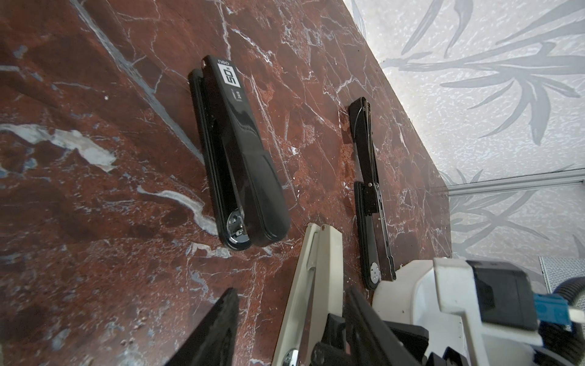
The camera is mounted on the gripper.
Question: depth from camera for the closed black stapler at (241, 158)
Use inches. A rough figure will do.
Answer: 6 in

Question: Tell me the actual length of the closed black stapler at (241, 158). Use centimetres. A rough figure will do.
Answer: 14 cm

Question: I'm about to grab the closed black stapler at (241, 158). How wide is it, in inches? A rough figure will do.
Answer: 2 in

